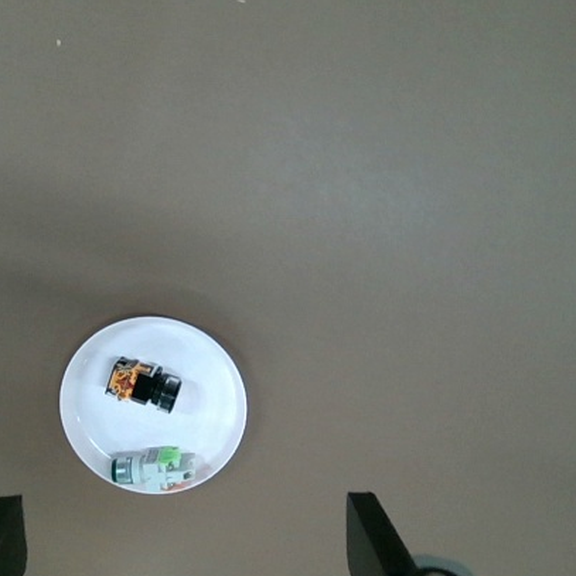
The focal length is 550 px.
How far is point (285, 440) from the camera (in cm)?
55.7
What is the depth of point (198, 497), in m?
0.572
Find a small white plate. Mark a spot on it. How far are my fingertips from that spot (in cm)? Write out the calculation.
Where the fingertips would meet: pixel (185, 504), depth ≈ 16.4 cm
Small white plate: pixel (106, 426), depth ≈ 55.4 cm
Ahead = object depth − fingertip depth = 55.4 − 16.4 = 39.0 cm
Right of the fingertips ≈ -10.5 cm
Down from the fingertips ≈ 6.4 cm
Total distance = √(ahead² + right² + down²) = √(39.0² + (-10.5)² + 6.4²) = 40.9 cm
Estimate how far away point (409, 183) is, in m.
0.503
